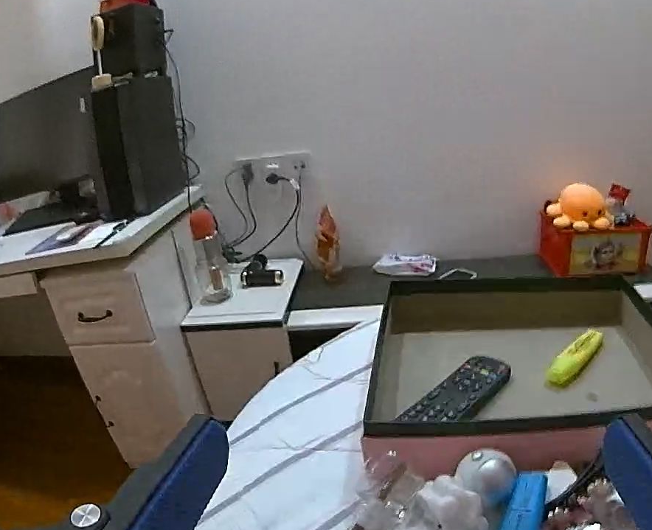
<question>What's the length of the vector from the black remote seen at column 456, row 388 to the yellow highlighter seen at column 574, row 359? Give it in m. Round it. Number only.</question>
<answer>0.12</answer>
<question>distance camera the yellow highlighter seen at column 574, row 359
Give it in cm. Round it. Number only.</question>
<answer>38</answer>
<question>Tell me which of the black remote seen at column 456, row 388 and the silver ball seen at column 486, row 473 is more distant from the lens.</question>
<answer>black remote</answer>
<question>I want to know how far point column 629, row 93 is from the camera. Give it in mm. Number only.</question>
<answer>1178</answer>
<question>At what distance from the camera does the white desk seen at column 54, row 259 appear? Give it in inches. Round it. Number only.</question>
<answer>38</answer>
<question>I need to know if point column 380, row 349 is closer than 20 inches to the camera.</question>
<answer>yes</answer>
